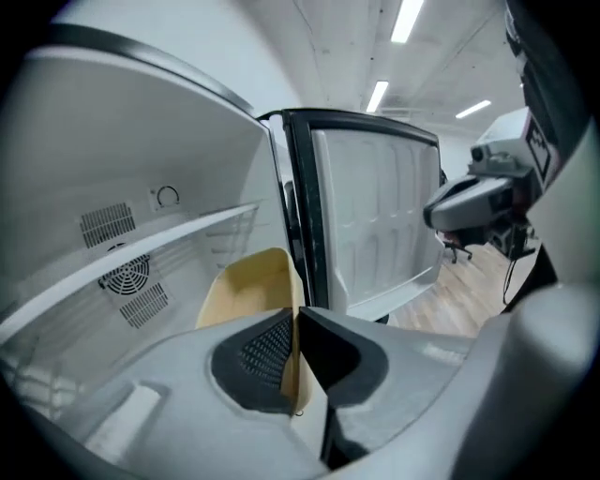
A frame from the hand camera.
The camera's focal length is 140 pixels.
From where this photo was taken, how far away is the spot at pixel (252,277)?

Its depth is about 174 mm.

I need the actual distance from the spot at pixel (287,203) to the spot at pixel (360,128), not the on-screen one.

Estimated: 188 mm.

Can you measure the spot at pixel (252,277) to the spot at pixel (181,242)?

approx 203 mm

